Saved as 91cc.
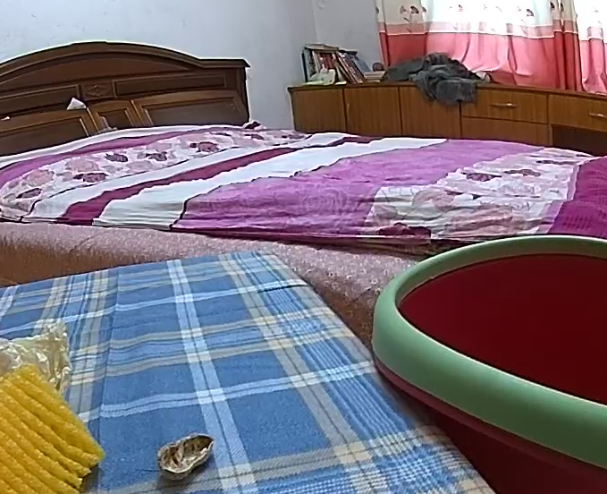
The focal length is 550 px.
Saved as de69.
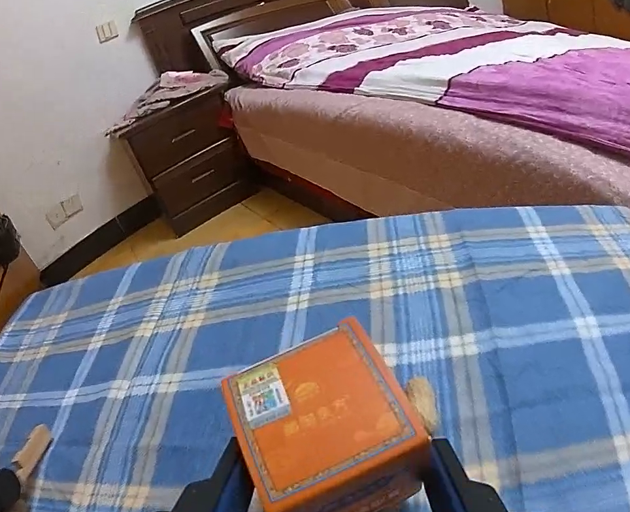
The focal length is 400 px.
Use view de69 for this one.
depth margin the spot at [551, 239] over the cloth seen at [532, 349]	6 centimetres
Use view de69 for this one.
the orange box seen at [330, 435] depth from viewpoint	9 centimetres
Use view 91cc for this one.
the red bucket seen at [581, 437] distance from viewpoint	18 centimetres
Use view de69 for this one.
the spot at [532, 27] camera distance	154 centimetres
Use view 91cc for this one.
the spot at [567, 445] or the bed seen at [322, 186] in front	the spot at [567, 445]
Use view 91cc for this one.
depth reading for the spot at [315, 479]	19 centimetres
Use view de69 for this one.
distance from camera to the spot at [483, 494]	7 centimetres
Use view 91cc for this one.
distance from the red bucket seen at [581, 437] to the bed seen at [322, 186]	82 centimetres
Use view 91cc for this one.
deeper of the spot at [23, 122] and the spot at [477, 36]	the spot at [477, 36]
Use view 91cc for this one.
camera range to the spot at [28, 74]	207 centimetres
